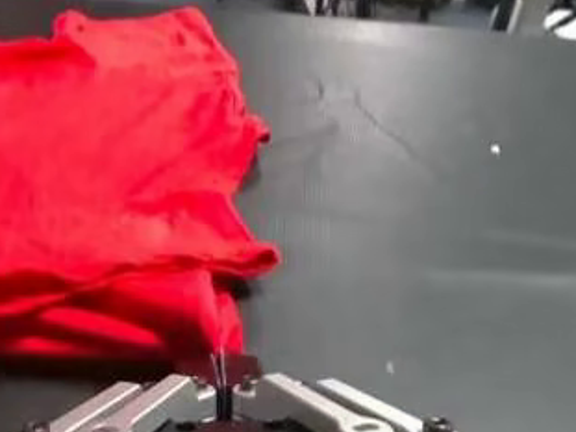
Prompt: At what distance from the camera does the spot at (221, 93) appear?
[1] 16.6 inches [2] 8.8 inches
Response: [1] 16.6 inches

Prompt: I need to know: is the spot at (210, 293) nearer the camera than the spot at (297, 4) is?
[1] Yes [2] No
Response: [1] Yes

Prompt: How far back from the lens is the spot at (430, 338)?
[1] 11.2 inches [2] 7.0 inches
Response: [1] 11.2 inches

Prompt: How far back from the lens is the spot at (404, 132)?
[1] 67.4 inches [2] 34.4 inches [3] 17.5 inches [4] 132.1 inches
Response: [3] 17.5 inches

Prompt: From where the camera stands, is the spot at (208, 240) or the spot at (408, 4) closer?
[1] the spot at (208, 240) [2] the spot at (408, 4)
Response: [1] the spot at (208, 240)

Prompt: Not the pixel distance, the real one: how far is the spot at (208, 240) from the spot at (408, 4)?
[1] 134.4 inches [2] 209.5 inches
Response: [1] 134.4 inches

Prompt: Could you tell me how far apart the spot at (297, 4) and the spot at (404, 132) really are?
[1] 308.7 inches [2] 120.8 inches [3] 493.5 inches [4] 193.1 inches
Response: [2] 120.8 inches

